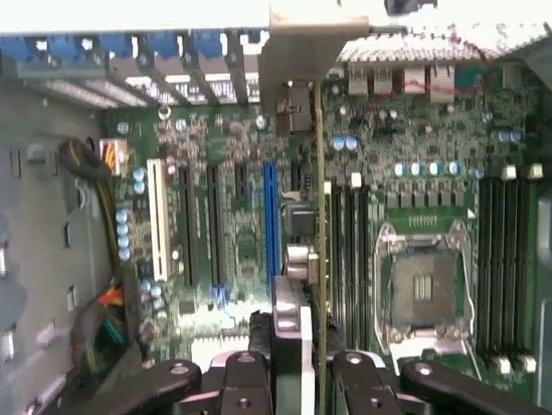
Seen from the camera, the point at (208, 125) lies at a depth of 0.288 metres.
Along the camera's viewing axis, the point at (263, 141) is 0.291 metres out.
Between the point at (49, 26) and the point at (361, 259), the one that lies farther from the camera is the point at (361, 259).
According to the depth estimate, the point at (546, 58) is 0.231 metres from the camera.
